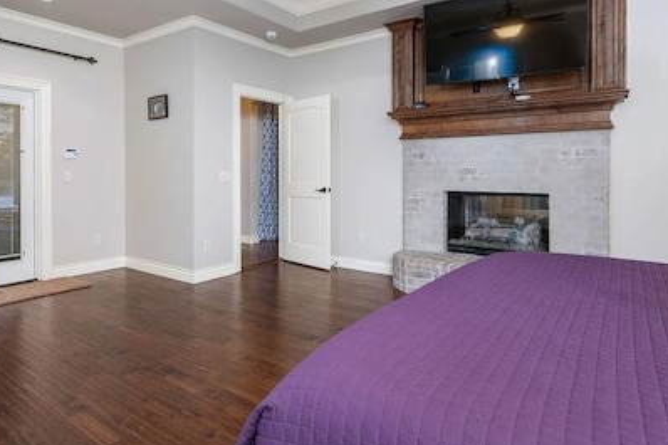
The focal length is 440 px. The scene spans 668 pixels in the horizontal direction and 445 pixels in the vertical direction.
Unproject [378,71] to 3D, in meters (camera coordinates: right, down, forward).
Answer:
(0.47, -1.70, 4.77)

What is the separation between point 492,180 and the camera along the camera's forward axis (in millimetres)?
4271

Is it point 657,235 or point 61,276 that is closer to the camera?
point 657,235

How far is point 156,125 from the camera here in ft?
15.1

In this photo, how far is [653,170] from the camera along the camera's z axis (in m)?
3.63

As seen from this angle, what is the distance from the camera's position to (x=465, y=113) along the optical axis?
4208 mm

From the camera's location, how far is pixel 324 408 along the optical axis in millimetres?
878

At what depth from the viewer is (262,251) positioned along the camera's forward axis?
6267 mm

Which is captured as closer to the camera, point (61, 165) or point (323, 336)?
point (323, 336)

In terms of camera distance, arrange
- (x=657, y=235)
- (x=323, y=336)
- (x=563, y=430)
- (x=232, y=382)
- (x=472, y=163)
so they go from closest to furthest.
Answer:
(x=563, y=430) → (x=232, y=382) → (x=323, y=336) → (x=657, y=235) → (x=472, y=163)

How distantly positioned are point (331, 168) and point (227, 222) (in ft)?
4.48

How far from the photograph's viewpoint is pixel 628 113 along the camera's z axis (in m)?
3.66

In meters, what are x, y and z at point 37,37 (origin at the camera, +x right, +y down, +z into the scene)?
(-3.05, -1.90, 4.11)

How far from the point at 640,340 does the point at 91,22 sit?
5055 millimetres

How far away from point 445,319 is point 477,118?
3345 mm

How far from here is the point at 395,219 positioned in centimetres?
484

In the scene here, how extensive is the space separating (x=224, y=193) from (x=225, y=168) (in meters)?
0.28

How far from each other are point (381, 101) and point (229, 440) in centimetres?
378

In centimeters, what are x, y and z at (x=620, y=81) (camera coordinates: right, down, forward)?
(225, -114, 357)

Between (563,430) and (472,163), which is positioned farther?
(472,163)

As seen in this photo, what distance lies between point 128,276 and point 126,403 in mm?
2770

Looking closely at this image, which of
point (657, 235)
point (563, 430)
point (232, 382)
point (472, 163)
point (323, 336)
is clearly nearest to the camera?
point (563, 430)

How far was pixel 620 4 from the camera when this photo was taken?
3.50m
